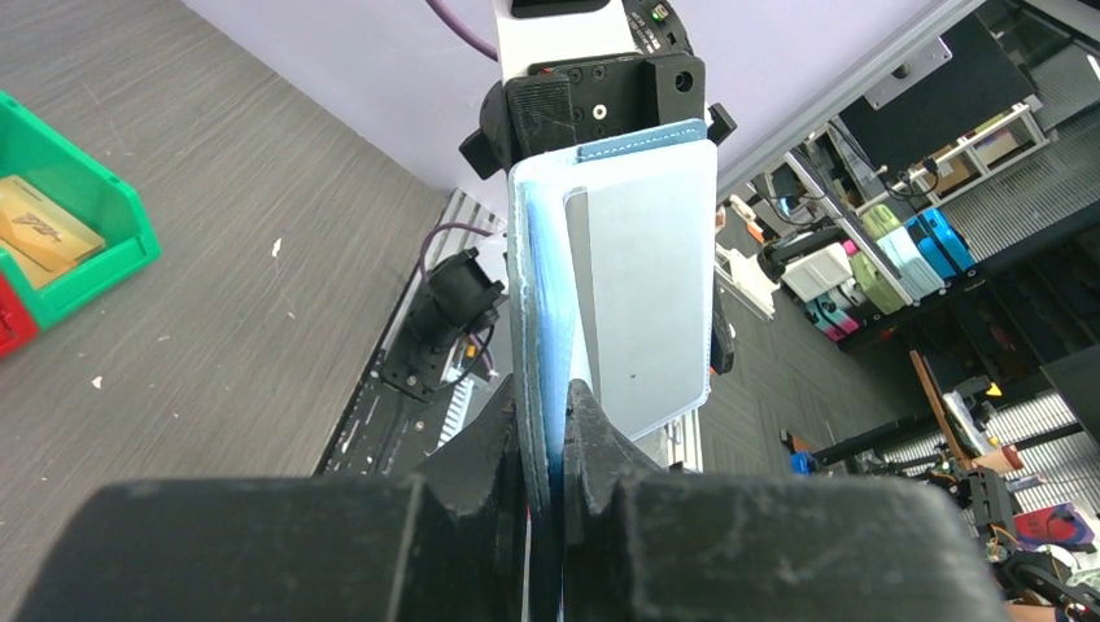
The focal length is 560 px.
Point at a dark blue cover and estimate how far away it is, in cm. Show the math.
Position in the image: (941, 245)
Endpoints: (921, 213), (959, 274)
Size in the image = sqrt((959 - 921)^2 + (274 - 213)^2) = 72 px
True size: about 52.3 cm
Depth = focal length * true size / size in the image = 560 * 52.3 / 72 = 406.8 cm
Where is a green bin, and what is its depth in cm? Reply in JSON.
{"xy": [43, 158], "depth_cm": 46.4}
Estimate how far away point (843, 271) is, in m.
4.157
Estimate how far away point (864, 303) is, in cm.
432.4
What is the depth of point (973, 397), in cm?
277.0
